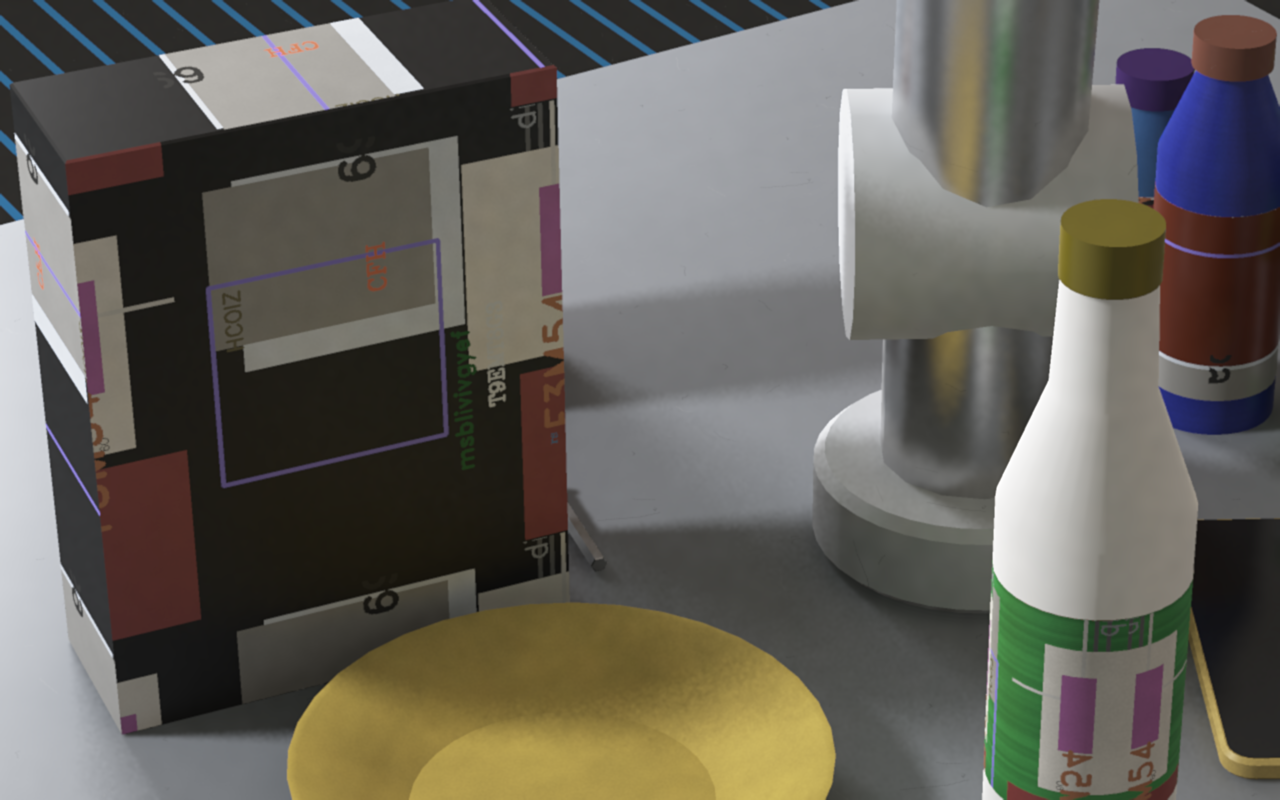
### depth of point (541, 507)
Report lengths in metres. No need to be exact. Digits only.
1.3

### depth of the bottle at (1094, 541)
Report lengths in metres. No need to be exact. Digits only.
1.1

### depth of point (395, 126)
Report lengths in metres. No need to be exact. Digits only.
1.2

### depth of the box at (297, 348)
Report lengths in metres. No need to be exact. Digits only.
1.2

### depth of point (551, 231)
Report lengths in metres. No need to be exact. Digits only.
1.2

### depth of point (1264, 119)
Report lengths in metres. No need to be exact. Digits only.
1.3

